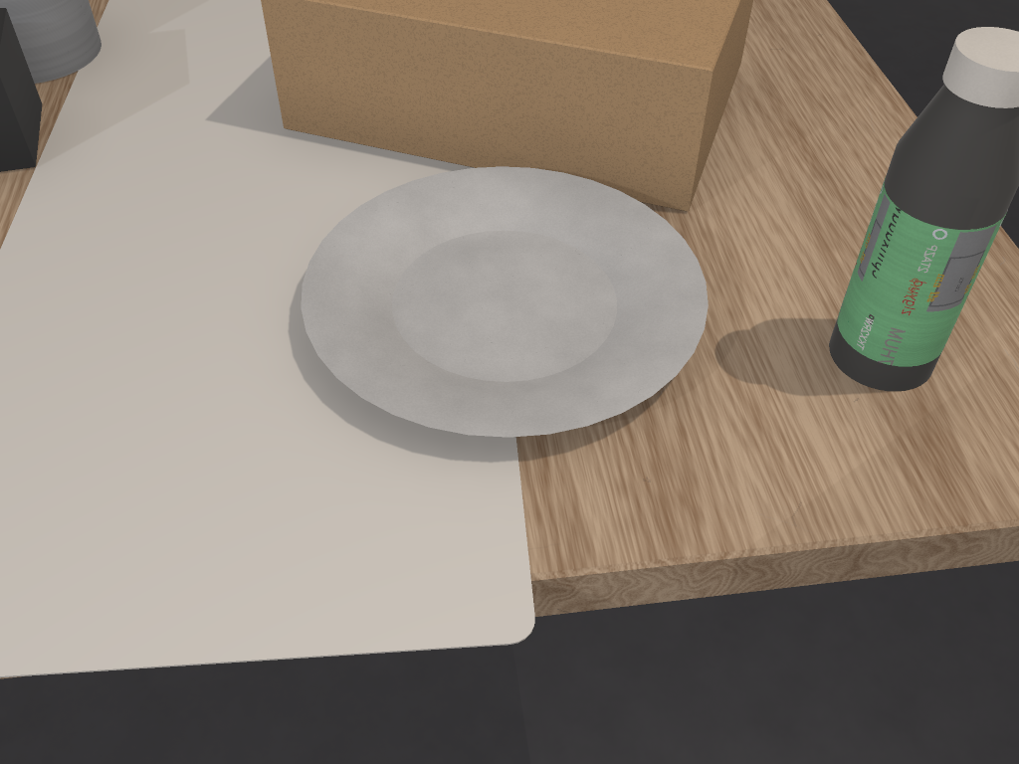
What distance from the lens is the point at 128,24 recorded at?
2.048 ft

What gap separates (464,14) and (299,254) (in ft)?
0.456

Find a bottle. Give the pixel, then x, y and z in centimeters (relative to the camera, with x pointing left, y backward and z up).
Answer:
(934, 218), at (-15.1, -35.1, 5.8)

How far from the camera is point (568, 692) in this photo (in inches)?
45.05

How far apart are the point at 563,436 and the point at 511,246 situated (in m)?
0.116

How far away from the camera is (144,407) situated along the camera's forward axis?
402 mm

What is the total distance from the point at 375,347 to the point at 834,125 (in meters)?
0.304

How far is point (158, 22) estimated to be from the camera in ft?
2.055

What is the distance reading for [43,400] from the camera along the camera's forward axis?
0.404 metres

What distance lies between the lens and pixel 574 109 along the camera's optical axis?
47.5 centimetres

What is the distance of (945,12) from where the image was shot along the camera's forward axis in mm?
2315

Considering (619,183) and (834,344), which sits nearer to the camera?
(834,344)

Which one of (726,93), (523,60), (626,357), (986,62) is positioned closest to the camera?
(986,62)

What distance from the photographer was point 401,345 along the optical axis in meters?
0.420

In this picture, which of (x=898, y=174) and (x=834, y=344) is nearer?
(x=898, y=174)

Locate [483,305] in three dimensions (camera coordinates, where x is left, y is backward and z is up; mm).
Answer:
(12, -440, 34)

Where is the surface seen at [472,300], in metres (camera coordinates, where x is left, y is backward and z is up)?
(0.017, -0.442, 0.036)

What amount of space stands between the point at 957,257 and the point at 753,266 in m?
0.118
